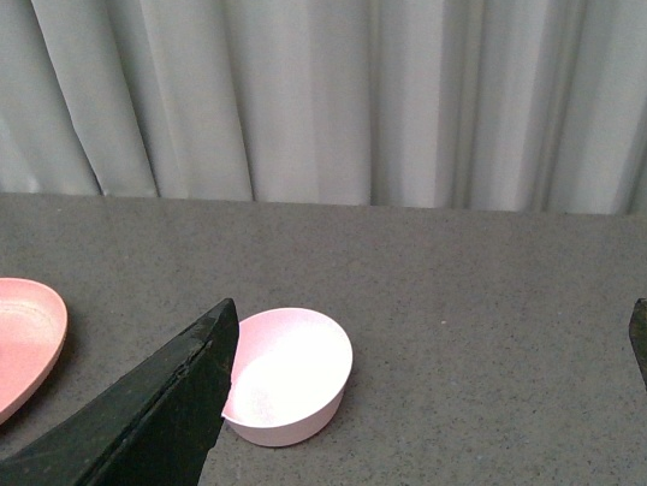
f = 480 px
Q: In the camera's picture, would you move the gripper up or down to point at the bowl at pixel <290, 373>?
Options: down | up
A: down
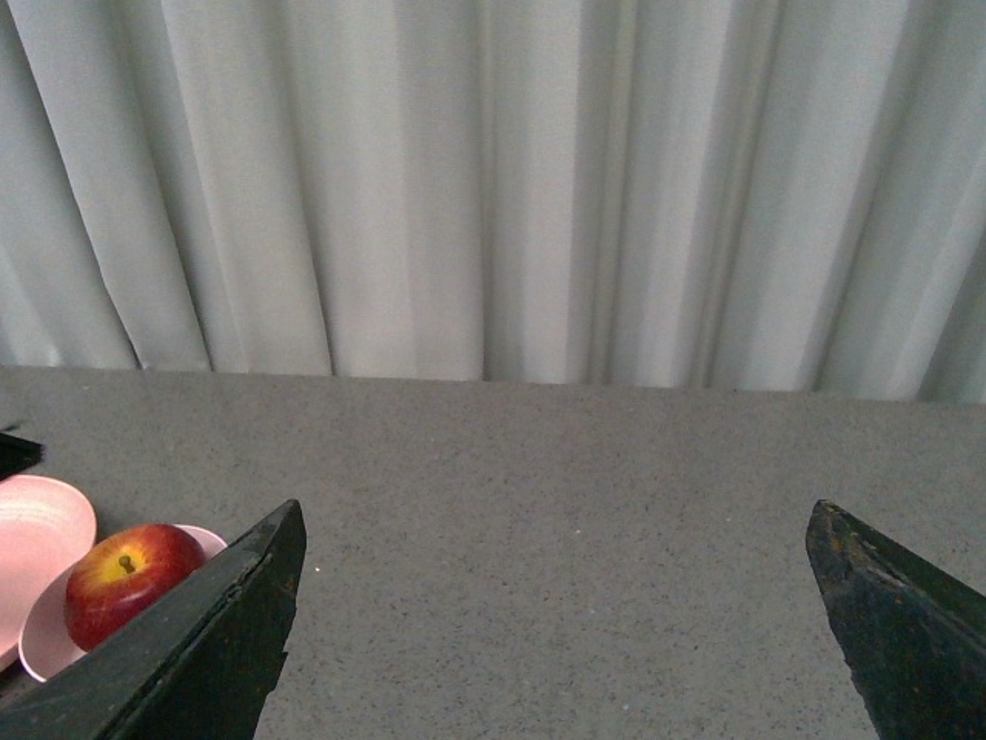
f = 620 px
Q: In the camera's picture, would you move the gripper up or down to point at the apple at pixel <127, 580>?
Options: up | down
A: down
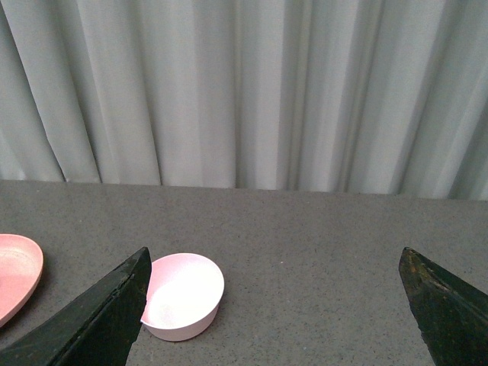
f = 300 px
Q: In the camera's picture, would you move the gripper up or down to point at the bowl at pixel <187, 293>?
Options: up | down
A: down
